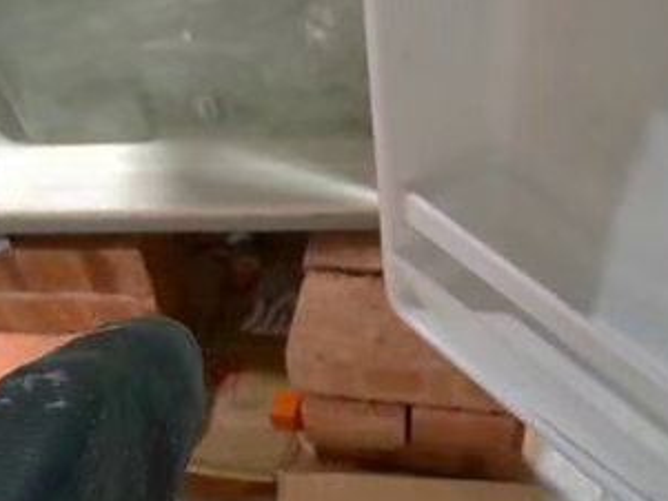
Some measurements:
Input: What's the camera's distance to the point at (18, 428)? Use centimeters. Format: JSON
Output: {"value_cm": 7.1}
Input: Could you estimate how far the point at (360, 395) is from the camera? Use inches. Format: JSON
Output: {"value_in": 30.3}
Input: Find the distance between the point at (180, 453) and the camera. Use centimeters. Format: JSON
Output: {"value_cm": 9.6}
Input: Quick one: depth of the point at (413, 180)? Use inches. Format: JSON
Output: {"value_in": 22.0}
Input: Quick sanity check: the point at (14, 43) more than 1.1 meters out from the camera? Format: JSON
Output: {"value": false}
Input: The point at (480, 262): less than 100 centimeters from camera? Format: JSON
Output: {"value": true}
